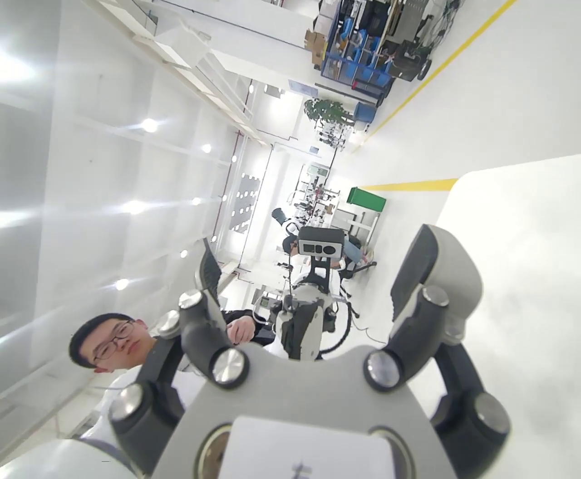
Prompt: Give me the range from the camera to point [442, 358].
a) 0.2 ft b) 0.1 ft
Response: a

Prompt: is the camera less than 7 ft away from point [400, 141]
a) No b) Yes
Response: a

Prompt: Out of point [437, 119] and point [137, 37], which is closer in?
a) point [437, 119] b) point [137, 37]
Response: a

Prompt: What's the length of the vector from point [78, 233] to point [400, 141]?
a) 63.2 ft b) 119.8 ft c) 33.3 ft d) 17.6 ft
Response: d

